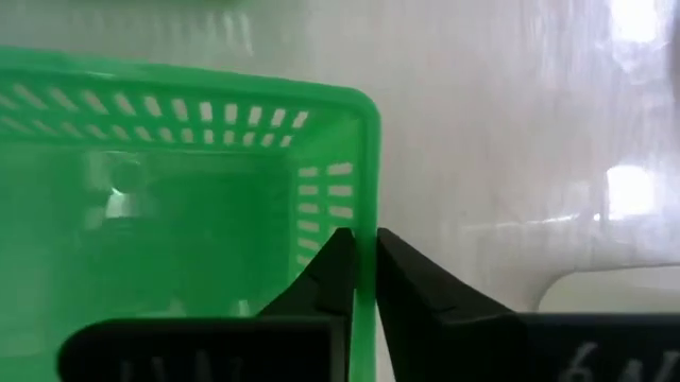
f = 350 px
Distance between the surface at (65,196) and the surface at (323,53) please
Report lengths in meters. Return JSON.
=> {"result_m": 0.115}
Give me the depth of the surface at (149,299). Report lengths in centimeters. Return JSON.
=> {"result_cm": 13.6}
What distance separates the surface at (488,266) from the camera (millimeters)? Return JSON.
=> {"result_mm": 159}
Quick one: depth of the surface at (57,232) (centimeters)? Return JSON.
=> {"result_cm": 12.8}
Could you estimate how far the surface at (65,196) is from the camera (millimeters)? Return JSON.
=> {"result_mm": 129}
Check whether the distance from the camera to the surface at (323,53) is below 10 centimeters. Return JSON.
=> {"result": false}
